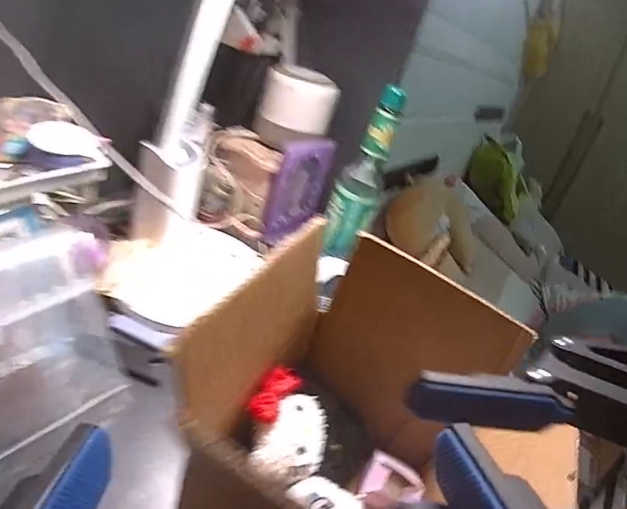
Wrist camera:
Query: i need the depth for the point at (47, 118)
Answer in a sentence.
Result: The estimated depth of the point at (47, 118) from the camera is 33.6 cm.
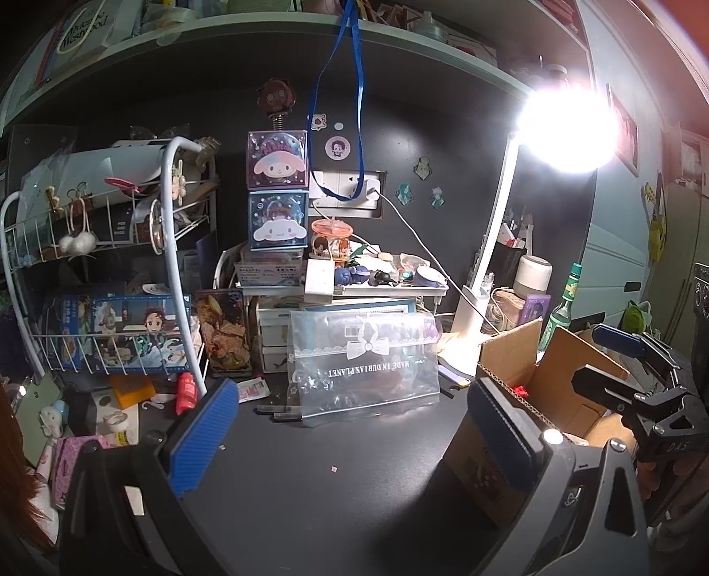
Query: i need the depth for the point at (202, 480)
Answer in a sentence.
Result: The estimated depth of the point at (202, 480) from the camera is 23.4 cm.
